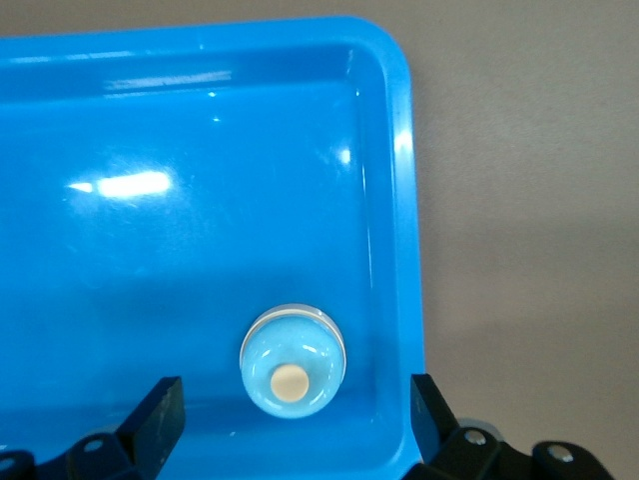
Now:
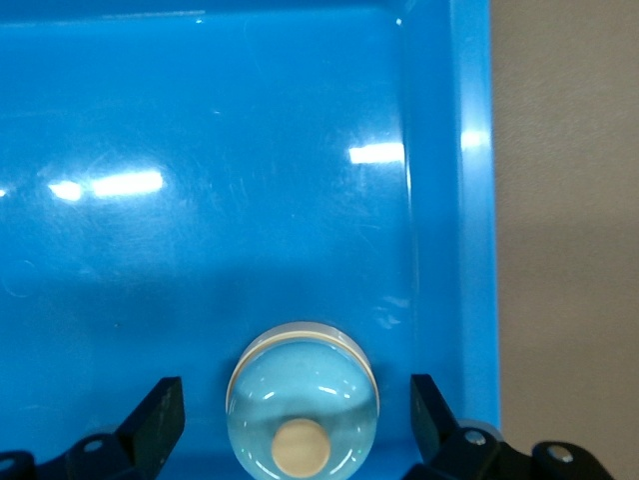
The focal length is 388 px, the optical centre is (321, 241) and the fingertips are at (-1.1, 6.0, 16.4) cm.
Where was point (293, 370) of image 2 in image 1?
[286, 335]
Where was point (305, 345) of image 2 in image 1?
[294, 319]
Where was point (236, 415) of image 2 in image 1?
[246, 366]
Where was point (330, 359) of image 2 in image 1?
[312, 328]
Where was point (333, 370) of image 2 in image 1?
[313, 335]
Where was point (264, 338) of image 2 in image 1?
[266, 314]
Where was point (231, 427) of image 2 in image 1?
[243, 373]
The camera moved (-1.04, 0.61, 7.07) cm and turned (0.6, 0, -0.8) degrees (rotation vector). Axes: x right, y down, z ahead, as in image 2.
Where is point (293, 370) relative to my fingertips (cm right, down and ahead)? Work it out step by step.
In image 1: (286, 335)
Lens distortion: small
Without the rotation = (286, 335) rotated by (-0.6, 0, 0.8) degrees = (285, 339)
Shift in y = 339 - 370 = -31 px
Pixels from centre = 339 - 241 = 98 px
Depth = (focal length * move down - pixels from centre * move ahead) / shift = (388 * 0.61 - 98 * 7.07) / (-31) = (236.68 - 692.86) / (-31) = -456.18 / (-31) = 14.7 cm
Right of the camera = (x - centre x) * depth / focal length = (293 - 321) * 14.7 / 388 = -1.1 cm
Down from the camera = (y - centre y) * depth / focal length = (370 - 241) * 14.7 / 388 = 4.9 cm
Offset = (right, down, depth) - fingertips = (-1.1, 4.9, 14.7) - (-1.1, 6.0, 16.4) = (0.0, -1.1, -1.7) cm
Is that point where the fingertips would close? maybe
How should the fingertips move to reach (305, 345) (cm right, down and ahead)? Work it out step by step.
In image 1: (294, 319)
Lens distortion: small
Without the rotation = (294, 319) rotated by (-0.6, 0, 0.8) degrees = (293, 323)
Shift in y = 323 - 345 = -22 px
Pixels from centre = 323 - 241 = 82 px
Depth = (focal length * move down - pixels from centre * move ahead) / shift = (388 * 0.61 - 82 * 7.07) / (-22) = (236.68 - 579.74) / (-22) = -343.06 / (-22) = 15.6 cm
Right of the camera = (x - centre x) * depth / focal length = (305 - 321) * 15.6 / 388 = -0.6 cm
Down from the camera = (y - centre y) * depth / focal length = (345 - 241) * 15.6 / 388 = 4.2 cm
Offset = (right, down, depth) - fingertips = (-0.6, 4.2, 15.6) - (-1.1, 6.0, 16.4) = (0.5, -1.8, -0.8) cm
Is that point where the fingertips would close? no
